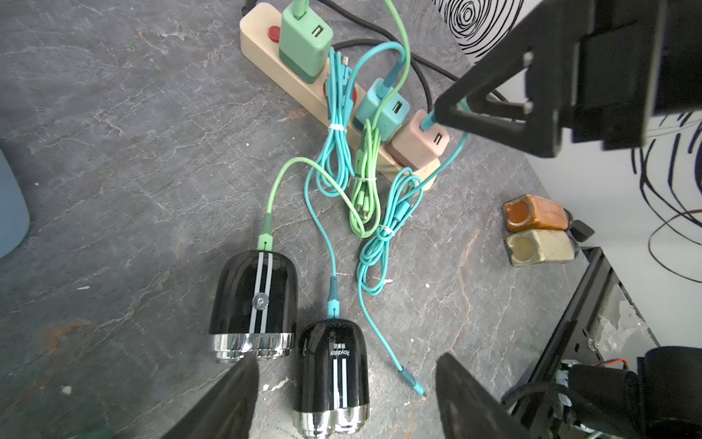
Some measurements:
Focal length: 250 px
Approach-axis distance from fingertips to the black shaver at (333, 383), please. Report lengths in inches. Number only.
1.6
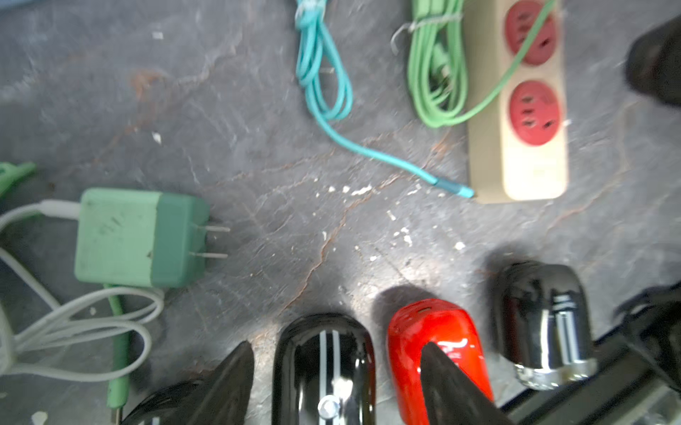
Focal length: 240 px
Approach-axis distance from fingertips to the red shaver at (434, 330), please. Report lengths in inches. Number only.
1.1
